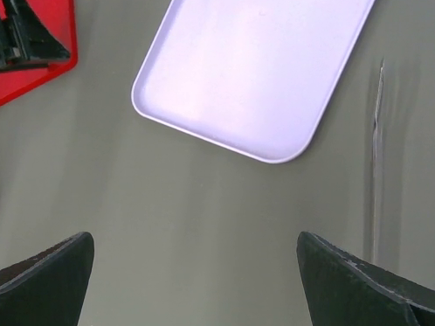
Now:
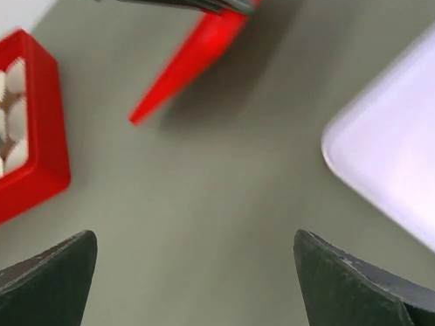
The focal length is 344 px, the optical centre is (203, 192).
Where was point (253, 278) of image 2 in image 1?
[119, 211]
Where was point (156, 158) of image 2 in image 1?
[38, 158]
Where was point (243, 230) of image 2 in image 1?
[105, 182]
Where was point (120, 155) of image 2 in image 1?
[13, 166]
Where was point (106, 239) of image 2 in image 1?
[24, 231]
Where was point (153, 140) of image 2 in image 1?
[31, 146]
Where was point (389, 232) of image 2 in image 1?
[187, 144]
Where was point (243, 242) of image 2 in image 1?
[107, 191]
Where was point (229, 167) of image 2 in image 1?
[85, 143]
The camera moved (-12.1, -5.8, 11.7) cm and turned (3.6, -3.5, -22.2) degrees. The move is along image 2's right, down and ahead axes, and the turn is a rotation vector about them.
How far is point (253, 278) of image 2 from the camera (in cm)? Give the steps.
In image 1: (119, 211)
Lens distortion: small
Corrected for the turn = (119, 211) rotated by (-3.6, 3.5, 22.2) degrees = (135, 203)
Shift in x = 135 - 253 = -118 px
Pixels from centre = 135 - 203 = -68 px
Depth = (focal length * move right - pixels from centre * move ahead) / shift = (344 * (-12.1) - (-68) * 11.7) / (-118) = (-4162.4 - (-795.6)) / (-118) = -3366.8 / (-118) = 28.5 cm
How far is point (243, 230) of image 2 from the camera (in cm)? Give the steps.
In image 1: (105, 182)
Lens distortion: small
Corrected for the turn = (105, 182) rotated by (-3.6, 3.5, 22.2) degrees = (134, 171)
Shift in x = 134 - 243 = -109 px
Pixels from centre = 134 - 203 = -69 px
Depth = (focal length * move right - pixels from centre * move ahead) / shift = (344 * (-12.1) - (-69) * 11.7) / (-109) = (-4162.4 - (-807.3)) / (-109) = -3355.1 / (-109) = 30.8 cm
